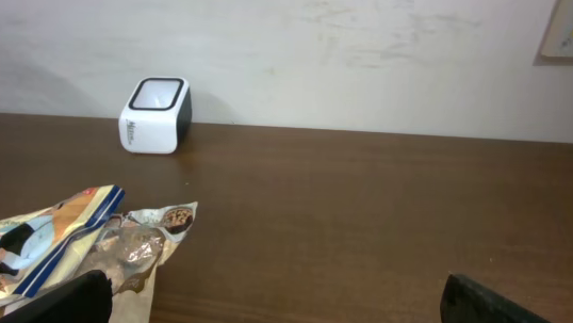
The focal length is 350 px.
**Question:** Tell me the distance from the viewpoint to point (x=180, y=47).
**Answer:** 590 millimeters.

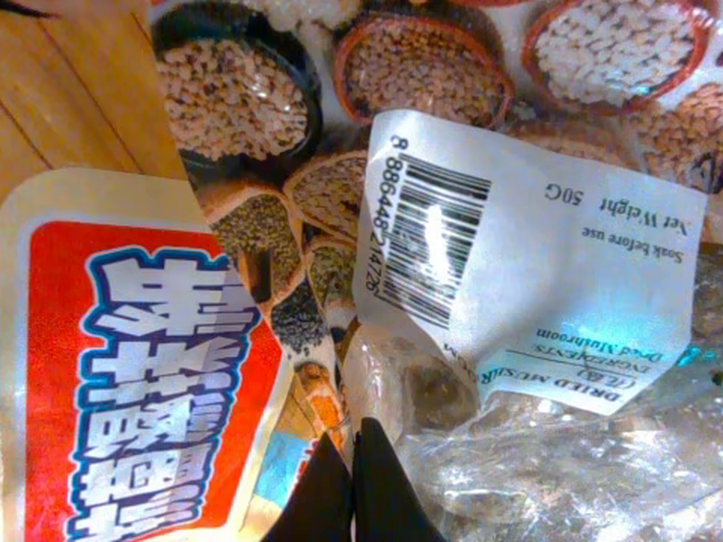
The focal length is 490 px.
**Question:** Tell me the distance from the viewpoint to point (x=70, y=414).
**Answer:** 81 millimeters.

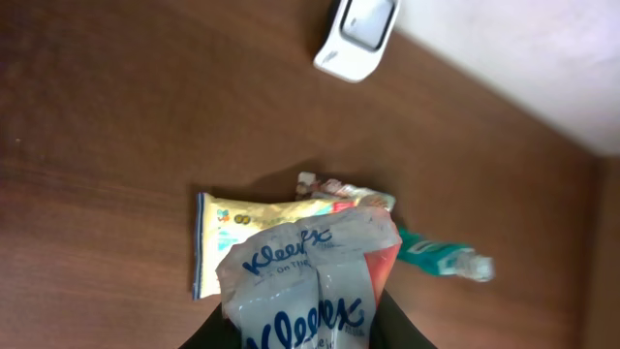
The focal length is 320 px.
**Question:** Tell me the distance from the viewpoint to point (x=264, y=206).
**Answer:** 421 millimeters.

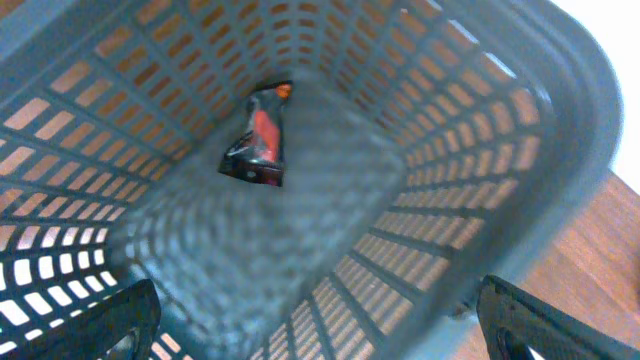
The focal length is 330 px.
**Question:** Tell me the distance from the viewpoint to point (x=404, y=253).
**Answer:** 271 millimeters.

